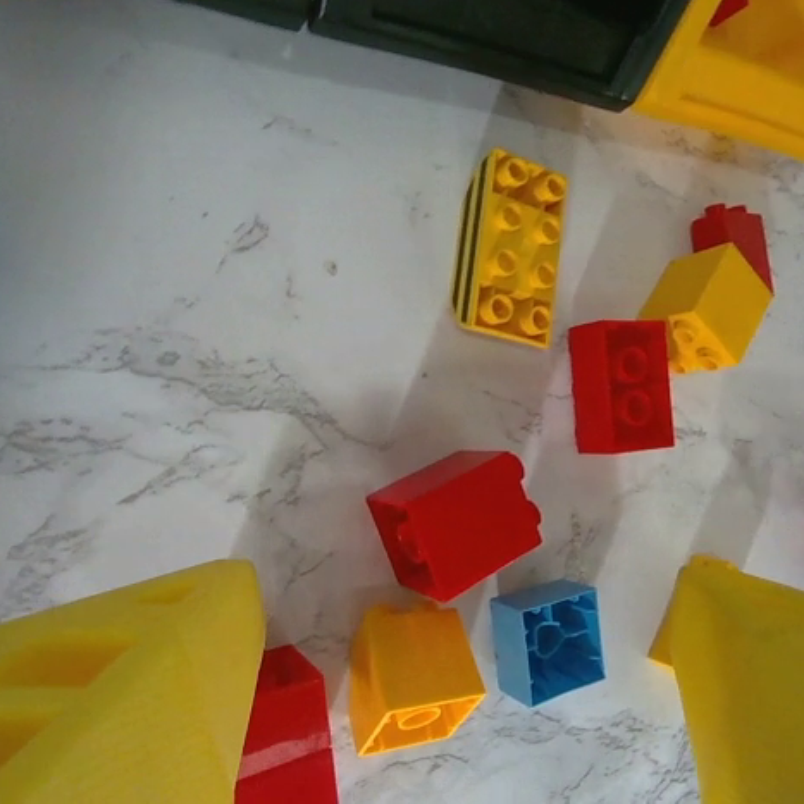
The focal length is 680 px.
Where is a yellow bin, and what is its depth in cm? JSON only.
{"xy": [785, 76], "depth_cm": 26.8}
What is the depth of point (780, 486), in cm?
31.8
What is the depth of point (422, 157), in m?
0.23
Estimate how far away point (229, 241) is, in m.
0.20
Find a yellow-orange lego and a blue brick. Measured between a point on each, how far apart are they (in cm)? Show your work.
Yellow-orange lego: pixel (510, 226), depth ≈ 22.3 cm
Blue brick: pixel (544, 624), depth ≈ 22.8 cm
Difference across the image ≈ 13.4 cm
Depth difference = 22.8 - 22.3 = 0.5 cm
Straight-line distance = sqrt(difference across the image^2 + depth difference^2) = sqrt(13.4^2 + 0.5^2) = 13.4 cm
